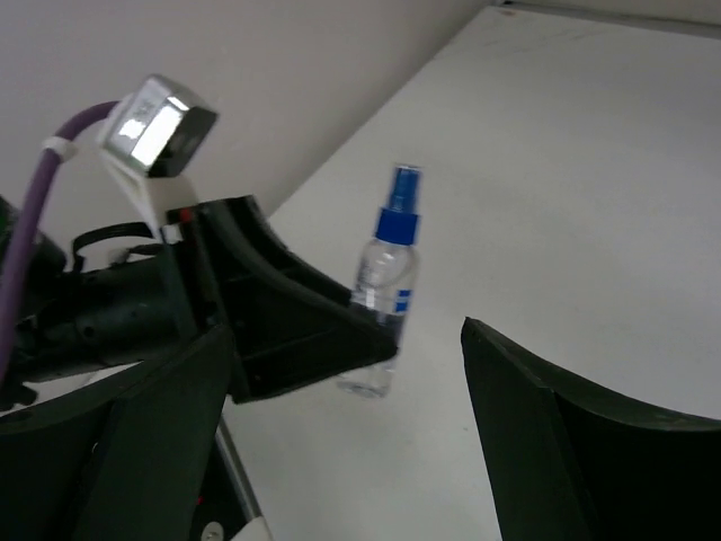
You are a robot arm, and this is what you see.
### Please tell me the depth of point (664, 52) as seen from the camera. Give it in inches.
Around 19.4 inches

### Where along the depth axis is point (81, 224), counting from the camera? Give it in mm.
Around 612 millimetres

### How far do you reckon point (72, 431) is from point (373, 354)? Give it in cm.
Around 17.2 centimetres

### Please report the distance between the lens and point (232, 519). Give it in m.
Around 0.461 metres

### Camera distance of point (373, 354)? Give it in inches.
Around 9.1 inches

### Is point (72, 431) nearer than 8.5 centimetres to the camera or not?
Yes

